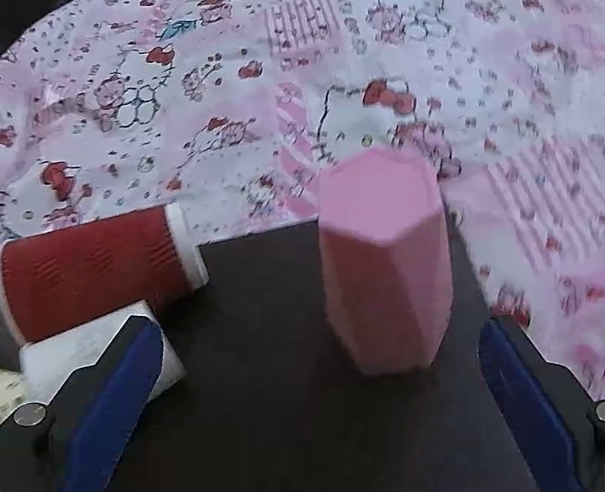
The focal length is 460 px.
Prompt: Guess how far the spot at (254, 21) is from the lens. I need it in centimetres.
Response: 50 cm from the camera.

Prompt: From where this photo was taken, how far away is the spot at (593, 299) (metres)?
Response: Somewhere near 0.23 m.

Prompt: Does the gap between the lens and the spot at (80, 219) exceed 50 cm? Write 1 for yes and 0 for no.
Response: 0

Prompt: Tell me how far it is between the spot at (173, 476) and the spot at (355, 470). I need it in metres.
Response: Just about 0.10 m.

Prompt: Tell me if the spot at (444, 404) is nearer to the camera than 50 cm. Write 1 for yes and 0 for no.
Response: 1

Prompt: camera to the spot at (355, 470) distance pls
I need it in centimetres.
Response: It's about 22 cm away.

